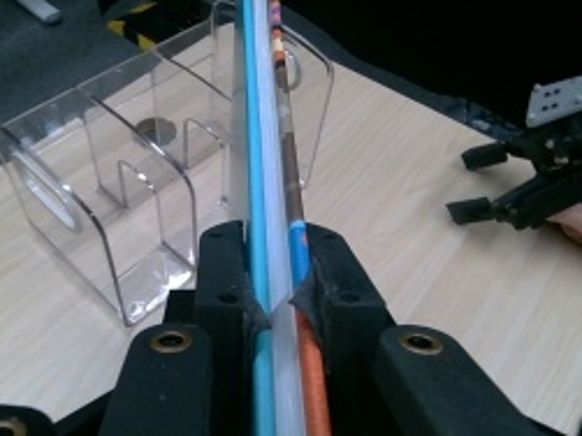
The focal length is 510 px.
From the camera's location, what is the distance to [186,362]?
0.067 m

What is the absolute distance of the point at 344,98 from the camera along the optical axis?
632 mm

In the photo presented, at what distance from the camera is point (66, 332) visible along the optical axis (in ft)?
1.289

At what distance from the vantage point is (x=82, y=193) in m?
0.487

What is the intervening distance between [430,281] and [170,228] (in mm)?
241

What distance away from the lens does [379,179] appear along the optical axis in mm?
553

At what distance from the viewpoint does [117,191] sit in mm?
483

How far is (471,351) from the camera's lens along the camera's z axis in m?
0.440

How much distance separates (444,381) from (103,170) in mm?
458

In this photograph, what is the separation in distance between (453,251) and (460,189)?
3.41 inches

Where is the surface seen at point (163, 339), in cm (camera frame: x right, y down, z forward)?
(-1.9, 1.8, 7.3)

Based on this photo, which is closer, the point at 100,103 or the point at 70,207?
the point at 70,207

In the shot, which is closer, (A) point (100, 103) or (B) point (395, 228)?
(A) point (100, 103)

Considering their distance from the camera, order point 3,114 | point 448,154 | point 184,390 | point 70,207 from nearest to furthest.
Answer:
point 184,390 < point 70,207 < point 448,154 < point 3,114

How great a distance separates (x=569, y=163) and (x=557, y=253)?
0.101 m

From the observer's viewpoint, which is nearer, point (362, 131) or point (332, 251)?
point (332, 251)

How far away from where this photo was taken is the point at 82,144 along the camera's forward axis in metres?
0.531

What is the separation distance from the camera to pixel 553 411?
417mm

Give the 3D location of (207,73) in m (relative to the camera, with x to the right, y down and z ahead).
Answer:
(-0.089, -0.152, 0.528)

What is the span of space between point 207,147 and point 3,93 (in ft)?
4.363

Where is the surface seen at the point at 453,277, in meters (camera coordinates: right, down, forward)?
(0.148, 0.055, 0.486)

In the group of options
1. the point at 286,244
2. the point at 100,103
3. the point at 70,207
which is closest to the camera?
the point at 286,244

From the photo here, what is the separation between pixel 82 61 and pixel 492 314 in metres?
1.633
